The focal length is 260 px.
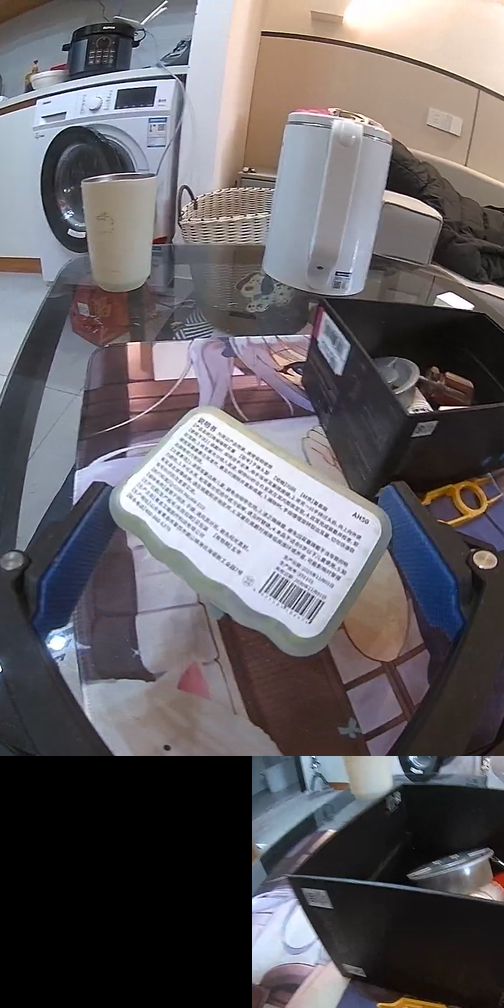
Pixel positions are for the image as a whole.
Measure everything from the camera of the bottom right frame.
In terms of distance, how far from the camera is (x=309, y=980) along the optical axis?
5.85 inches

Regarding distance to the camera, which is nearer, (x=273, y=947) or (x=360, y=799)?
(x=273, y=947)

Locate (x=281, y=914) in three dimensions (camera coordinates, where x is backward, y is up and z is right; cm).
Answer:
(-21.1, -2.2, -8.6)

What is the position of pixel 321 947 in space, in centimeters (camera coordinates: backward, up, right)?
(-16.9, -4.1, -4.1)

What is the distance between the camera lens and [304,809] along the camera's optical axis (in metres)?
2.043

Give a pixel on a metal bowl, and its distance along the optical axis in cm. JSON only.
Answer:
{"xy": [451, 870], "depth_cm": 14.1}

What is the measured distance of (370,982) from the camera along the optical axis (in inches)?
5.19

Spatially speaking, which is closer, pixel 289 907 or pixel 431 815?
pixel 431 815

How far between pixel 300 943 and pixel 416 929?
118 millimetres

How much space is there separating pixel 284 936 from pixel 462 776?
431 millimetres

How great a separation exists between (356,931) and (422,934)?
0.099ft

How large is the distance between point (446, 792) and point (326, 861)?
0.096 metres

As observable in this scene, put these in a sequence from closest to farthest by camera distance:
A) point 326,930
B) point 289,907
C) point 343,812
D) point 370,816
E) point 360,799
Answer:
1. point 326,930
2. point 370,816
3. point 289,907
4. point 343,812
5. point 360,799

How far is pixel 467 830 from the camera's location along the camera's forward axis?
174 millimetres

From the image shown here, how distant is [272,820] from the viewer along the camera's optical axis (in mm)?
2079

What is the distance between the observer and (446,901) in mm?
72

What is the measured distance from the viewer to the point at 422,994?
11.5cm

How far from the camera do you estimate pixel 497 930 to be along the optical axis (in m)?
0.069
